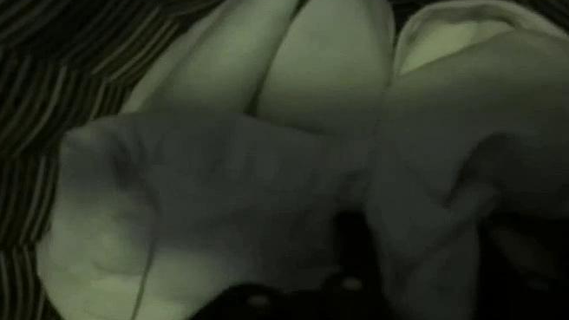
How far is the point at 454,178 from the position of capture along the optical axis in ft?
0.465

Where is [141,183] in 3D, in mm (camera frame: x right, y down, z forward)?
(-35, 6, 157)

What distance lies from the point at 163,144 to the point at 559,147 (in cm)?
9.1

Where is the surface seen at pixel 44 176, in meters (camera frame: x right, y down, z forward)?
(-0.069, 0.005, 0.185)

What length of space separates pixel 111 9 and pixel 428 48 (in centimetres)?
8.0

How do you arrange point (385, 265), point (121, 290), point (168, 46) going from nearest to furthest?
point (385, 265), point (121, 290), point (168, 46)

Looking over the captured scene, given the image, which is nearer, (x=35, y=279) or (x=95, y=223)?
(x=95, y=223)

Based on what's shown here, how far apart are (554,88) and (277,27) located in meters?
0.067

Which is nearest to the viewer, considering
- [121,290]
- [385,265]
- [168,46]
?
[385,265]

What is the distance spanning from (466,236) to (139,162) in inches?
3.12

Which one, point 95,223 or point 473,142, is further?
point 95,223

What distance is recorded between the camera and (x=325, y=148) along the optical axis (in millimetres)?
151

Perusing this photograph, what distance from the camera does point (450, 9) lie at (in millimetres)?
166

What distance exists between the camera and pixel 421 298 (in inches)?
5.41

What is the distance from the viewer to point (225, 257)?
0.500ft

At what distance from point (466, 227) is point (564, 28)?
0.080 metres

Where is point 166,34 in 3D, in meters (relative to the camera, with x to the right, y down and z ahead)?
(-0.034, -0.036, 0.185)

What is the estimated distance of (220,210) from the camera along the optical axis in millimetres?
152

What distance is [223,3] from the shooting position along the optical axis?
6.90 inches

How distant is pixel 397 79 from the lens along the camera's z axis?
0.522 feet

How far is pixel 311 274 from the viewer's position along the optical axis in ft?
0.510

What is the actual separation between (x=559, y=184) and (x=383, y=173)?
4.1cm

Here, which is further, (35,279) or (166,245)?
(35,279)
